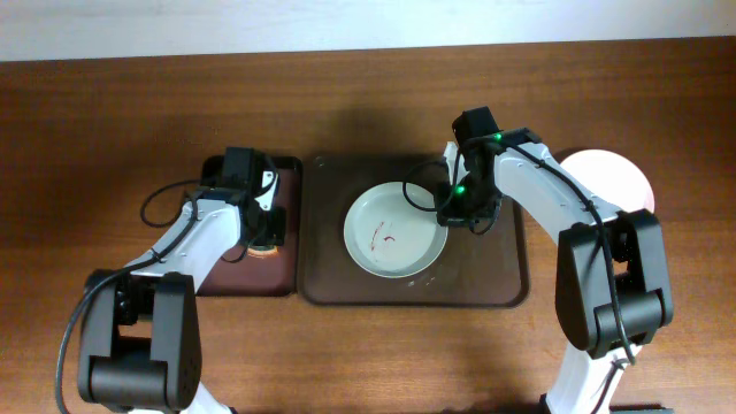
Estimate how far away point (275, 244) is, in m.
0.83
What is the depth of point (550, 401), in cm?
68.0
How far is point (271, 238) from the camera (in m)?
0.84
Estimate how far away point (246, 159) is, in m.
0.73
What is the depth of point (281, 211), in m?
0.84
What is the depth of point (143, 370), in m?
0.46
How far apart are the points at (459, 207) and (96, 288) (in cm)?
52.8
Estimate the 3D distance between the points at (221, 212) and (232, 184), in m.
0.12
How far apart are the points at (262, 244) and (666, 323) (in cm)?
56.4
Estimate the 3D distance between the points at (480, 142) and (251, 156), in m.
0.32
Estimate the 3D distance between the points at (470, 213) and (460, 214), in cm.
1.7
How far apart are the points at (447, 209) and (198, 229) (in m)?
0.40
